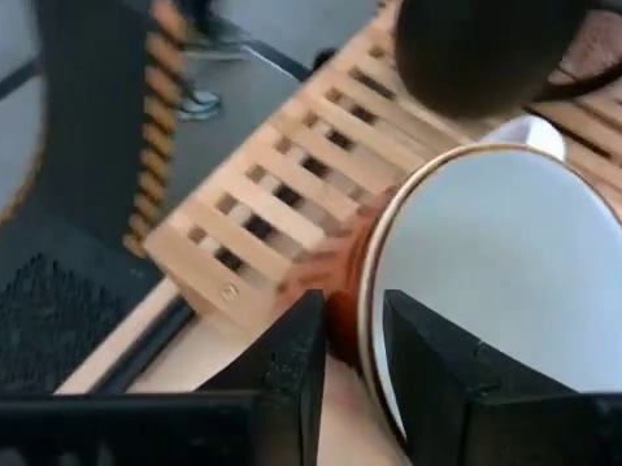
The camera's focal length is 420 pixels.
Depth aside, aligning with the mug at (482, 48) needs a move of 3.0 in to the right and 2.9 in up.
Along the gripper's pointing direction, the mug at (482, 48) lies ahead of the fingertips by 5.6 in.
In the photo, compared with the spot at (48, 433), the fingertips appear higher.
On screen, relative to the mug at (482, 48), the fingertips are lower.
